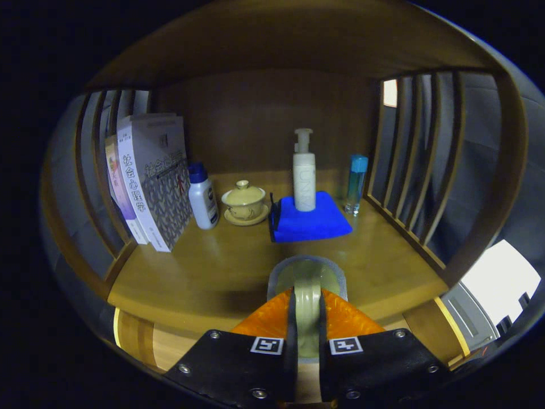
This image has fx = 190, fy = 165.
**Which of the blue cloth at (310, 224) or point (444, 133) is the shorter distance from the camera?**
The blue cloth at (310, 224)

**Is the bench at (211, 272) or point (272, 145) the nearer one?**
The bench at (211, 272)

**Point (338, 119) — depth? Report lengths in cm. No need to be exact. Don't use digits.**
Thirty-five centimetres

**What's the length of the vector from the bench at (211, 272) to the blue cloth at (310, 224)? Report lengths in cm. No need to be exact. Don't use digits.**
Eighteen centimetres

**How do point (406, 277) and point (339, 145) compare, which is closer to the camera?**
Point (406, 277)

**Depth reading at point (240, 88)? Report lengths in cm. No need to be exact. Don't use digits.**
Thirty-two centimetres

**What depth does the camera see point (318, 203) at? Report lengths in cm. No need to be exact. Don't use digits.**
Thirty-nine centimetres

